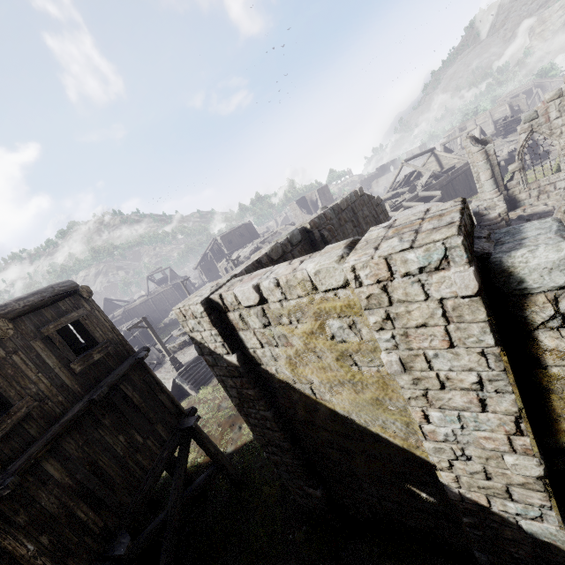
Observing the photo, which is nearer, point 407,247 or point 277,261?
point 407,247

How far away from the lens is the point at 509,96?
225ft

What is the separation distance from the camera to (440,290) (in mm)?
3029

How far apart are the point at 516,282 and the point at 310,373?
3.58m

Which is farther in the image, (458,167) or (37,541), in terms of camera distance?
(458,167)

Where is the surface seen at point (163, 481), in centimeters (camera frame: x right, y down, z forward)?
(-567, 951, 1350)

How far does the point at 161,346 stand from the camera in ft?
68.9

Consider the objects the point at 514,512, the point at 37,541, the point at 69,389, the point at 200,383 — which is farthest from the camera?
the point at 200,383

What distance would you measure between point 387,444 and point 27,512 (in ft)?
23.1

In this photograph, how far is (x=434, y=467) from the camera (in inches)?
193

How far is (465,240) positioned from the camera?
2801mm

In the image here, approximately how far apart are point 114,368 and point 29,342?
223 cm

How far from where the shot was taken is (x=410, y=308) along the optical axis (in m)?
3.31

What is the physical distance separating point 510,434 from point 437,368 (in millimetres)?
1155

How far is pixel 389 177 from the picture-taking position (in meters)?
79.0

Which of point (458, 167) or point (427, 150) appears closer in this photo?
point (458, 167)

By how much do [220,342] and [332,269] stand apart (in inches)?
131

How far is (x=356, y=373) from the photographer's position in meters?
4.72

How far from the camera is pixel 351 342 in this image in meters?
4.43

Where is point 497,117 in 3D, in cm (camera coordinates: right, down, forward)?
(3484, -2668, 4578)

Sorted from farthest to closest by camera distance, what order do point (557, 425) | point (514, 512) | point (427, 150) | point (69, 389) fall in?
point (427, 150), point (69, 389), point (514, 512), point (557, 425)

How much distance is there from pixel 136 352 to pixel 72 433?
2.77 m

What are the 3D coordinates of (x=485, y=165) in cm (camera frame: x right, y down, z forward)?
(1235, -713, 1722)
